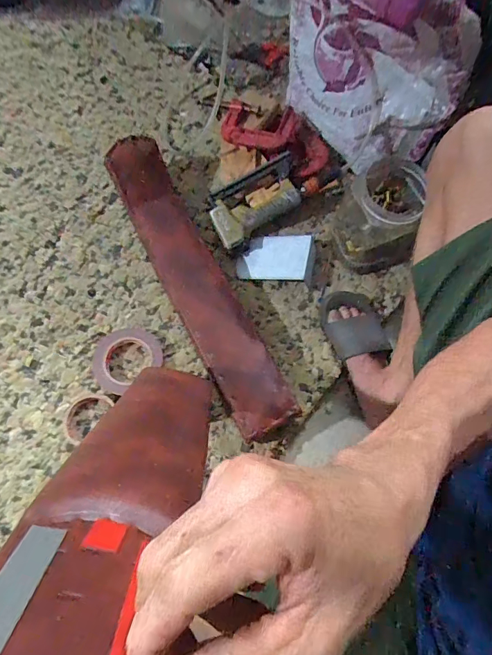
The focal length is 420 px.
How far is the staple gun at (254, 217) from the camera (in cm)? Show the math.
Edges: (208, 213), (293, 164)
Physical size ≈ 18.7 cm
Size in pixels = sqrt((293 - 208)^2 + (213 - 164)^2) = 98 px
Distance = focal length * physical size / size in pixels = 420 * 18.7 / 98 = 80.1 cm
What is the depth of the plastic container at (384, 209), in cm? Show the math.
Edges: (379, 161), (378, 271)
Physical size ≈ 19.4 cm
Size in pixels = sqrt((379 - 378)^2 + (271 - 161)^2) = 110 px
Distance = focal length * physical size / size in pixels = 420 * 19.4 / 110 = 74.1 cm
